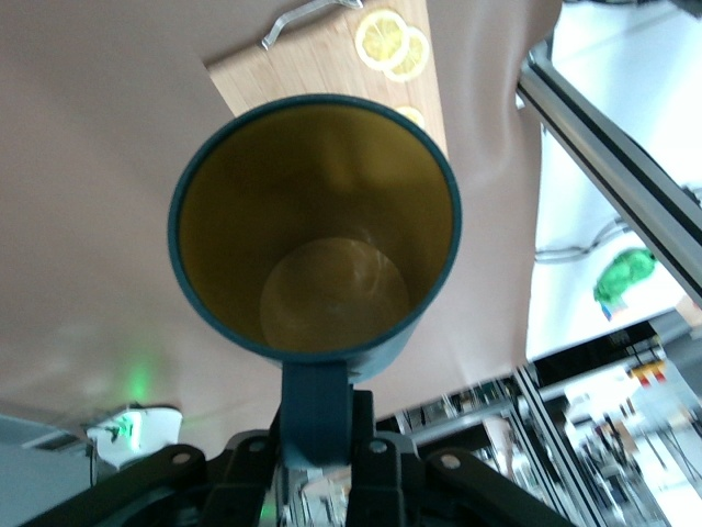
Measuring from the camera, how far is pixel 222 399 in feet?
3.66

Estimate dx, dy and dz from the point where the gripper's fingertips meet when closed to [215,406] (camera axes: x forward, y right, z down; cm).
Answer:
(97.9, -36.4, 31.1)

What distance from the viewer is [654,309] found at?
1.43 meters

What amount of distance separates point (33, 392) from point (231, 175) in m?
0.99

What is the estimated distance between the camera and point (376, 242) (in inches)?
7.83

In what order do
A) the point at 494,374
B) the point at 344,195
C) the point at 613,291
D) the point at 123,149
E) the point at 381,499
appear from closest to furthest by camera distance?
the point at 381,499
the point at 344,195
the point at 123,149
the point at 613,291
the point at 494,374

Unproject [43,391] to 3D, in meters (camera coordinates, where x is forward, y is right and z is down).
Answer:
(0.869, -0.642, 0.254)

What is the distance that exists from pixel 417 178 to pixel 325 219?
6.5 centimetres

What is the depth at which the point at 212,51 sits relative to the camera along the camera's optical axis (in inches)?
17.33

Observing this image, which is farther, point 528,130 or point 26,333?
point 26,333

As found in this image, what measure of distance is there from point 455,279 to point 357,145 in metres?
0.82

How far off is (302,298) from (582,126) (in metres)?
0.42

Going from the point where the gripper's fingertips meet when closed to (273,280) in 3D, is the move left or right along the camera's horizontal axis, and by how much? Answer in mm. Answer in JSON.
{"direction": "left", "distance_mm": 29}

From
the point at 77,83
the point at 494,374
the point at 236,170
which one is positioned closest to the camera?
the point at 236,170

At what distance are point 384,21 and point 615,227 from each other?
765 millimetres

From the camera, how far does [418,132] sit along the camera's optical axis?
12.3cm

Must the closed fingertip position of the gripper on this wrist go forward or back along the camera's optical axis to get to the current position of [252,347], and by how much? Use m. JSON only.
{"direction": "back", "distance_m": 0.055}

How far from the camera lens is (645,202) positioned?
402mm

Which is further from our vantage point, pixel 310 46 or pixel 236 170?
pixel 310 46

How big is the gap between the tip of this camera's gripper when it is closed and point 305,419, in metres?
0.06

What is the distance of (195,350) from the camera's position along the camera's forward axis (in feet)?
2.94

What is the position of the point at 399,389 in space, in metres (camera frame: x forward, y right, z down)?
(1.410, 0.151, 0.401)

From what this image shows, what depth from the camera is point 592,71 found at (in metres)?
0.60

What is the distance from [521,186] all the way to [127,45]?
0.61 m

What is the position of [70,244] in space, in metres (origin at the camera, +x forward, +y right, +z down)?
(0.590, -0.397, -0.034)

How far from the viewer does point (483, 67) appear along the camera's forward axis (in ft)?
1.74

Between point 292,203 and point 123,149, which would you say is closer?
point 292,203
